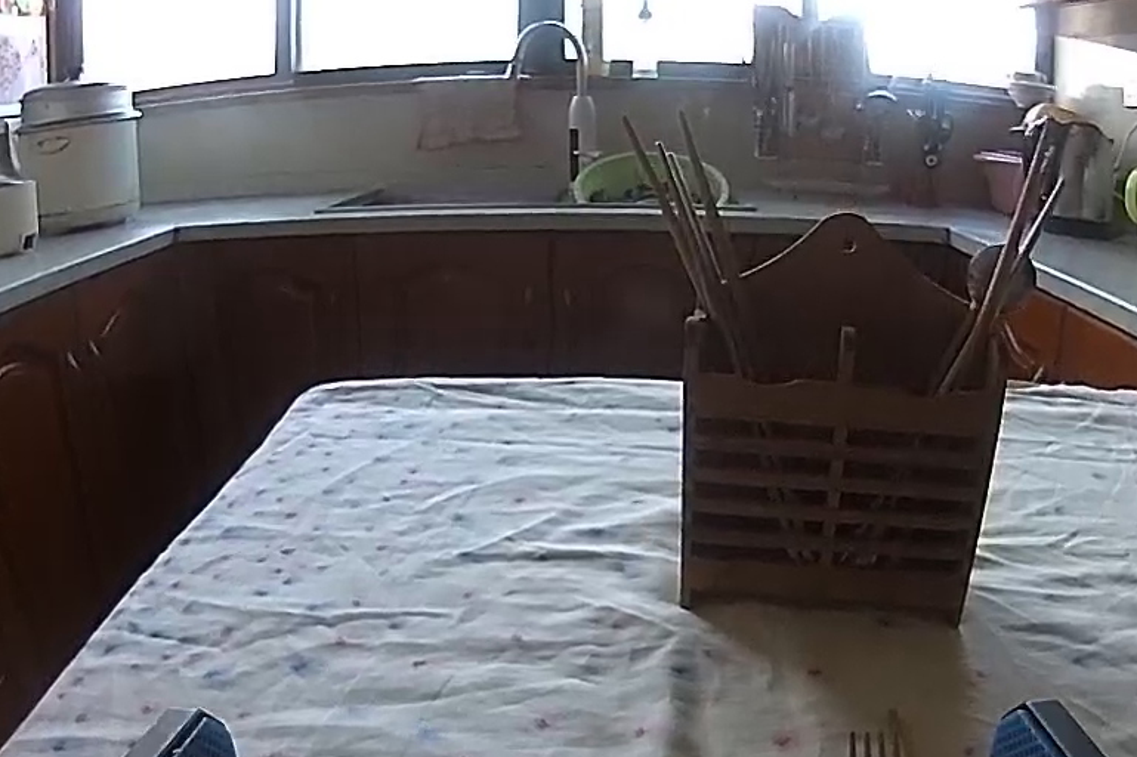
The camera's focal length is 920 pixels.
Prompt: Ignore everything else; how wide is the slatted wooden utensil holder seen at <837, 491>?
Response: About 14.5 cm.

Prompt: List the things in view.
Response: In view are a table with a patterned cloth, a wooden holder with chopsticks and other utensils, part of a fork, a faucet, a green basin, a white lidded pot-like appliance, wooden cabinets, counters, windows and two gripper jaws.

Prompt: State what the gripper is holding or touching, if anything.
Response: The gripper's jaws are open and don't appear to be holding anything.

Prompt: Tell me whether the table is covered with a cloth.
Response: Yes, it is.

